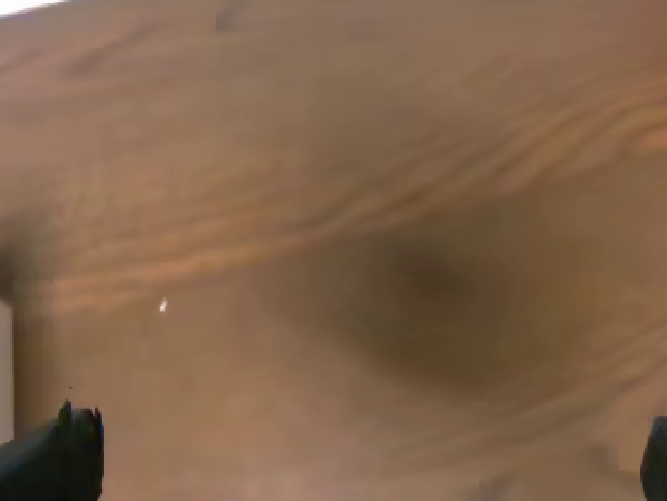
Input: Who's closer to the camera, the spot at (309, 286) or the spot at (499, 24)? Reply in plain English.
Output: The spot at (309, 286) is nearer.
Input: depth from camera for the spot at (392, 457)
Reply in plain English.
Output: 0.320 metres, roughly.
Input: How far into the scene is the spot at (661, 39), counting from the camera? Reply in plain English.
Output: Looks like 0.447 metres.
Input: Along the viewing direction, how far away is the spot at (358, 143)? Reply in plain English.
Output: Looks like 0.433 metres.
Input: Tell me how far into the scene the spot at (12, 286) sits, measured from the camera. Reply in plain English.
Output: 0.410 metres, roughly.
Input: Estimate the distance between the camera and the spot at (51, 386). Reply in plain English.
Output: Looks like 0.369 metres.
